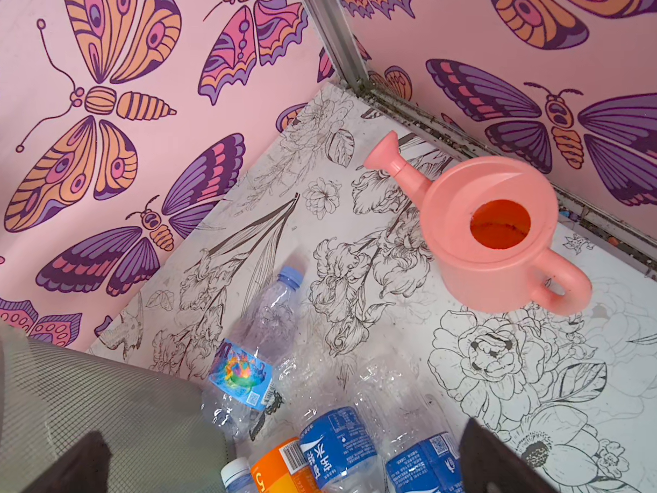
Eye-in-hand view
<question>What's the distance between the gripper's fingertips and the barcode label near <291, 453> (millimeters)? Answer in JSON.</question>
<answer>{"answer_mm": 299}</answer>
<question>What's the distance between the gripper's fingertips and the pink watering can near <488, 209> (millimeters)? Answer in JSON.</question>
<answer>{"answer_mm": 266}</answer>
